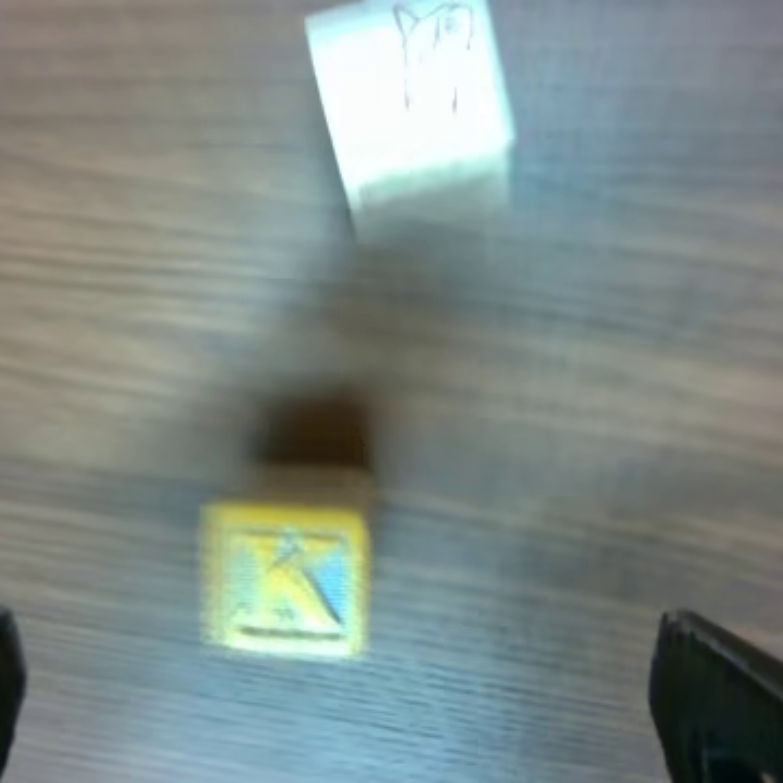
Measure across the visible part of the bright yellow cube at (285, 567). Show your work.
Actual span: about 3.0 cm
Endpoints: (282, 653), (288, 503)
Apparent span = sqrt((288 - 282)^2 + (653 - 503)^2) = 150 px
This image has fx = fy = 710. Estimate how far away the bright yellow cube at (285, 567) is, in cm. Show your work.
Depth = focal length * actual span / apparent span = 710 * 3.0 / 150 = 14.2 cm
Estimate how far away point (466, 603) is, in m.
0.164
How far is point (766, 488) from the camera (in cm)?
15.4
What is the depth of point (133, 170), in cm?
15.8
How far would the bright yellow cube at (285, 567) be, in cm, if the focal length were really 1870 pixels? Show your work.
Depth = focal length * actual span / apparent span = 1870 * 3.0 / 150 = 37.4 cm
